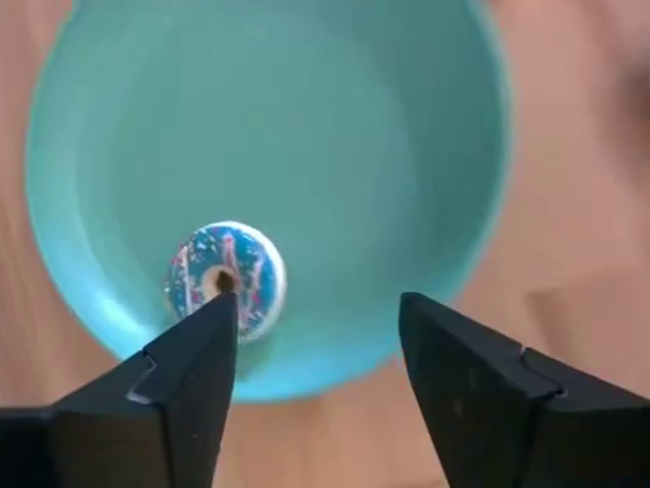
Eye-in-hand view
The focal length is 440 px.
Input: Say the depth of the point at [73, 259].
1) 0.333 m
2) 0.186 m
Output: 2
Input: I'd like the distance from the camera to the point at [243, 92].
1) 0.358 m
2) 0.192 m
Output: 2
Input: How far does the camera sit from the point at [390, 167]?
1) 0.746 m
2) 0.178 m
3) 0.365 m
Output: 2
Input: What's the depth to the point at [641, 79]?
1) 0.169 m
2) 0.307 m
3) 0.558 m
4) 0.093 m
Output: 1
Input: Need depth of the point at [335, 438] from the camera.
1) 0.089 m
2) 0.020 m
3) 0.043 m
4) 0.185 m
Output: 4
